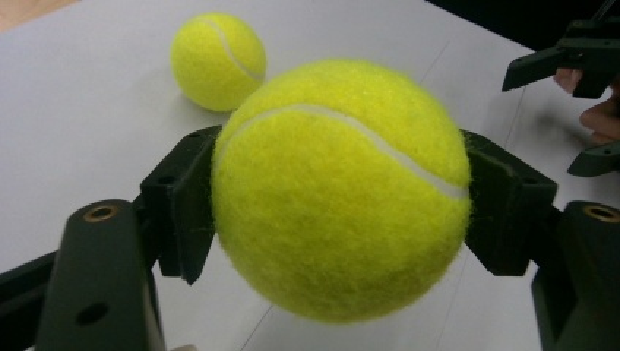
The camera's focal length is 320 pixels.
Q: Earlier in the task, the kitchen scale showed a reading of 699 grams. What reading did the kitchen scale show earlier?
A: The kitchen scale showed 699 grams.
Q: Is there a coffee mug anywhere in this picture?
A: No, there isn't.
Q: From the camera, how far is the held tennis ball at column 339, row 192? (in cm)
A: It's 5.2 cm away.
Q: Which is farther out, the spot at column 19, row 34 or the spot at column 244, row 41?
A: The spot at column 19, row 34 is deeper.
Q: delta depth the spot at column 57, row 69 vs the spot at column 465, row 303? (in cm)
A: It's 4.1 cm deeper.
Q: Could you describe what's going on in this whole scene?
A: A dark gripper holds a yellow-green tennis ball between its jaws above a pale surface. A second tennis ball rests on the surface behind it. At the right edge, part of another dark gripper is visible with someone's fingers near it.
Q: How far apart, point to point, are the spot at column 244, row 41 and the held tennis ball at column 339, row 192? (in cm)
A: It's about 18.6 cm.
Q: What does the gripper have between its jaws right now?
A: A yellow-green tennis ball
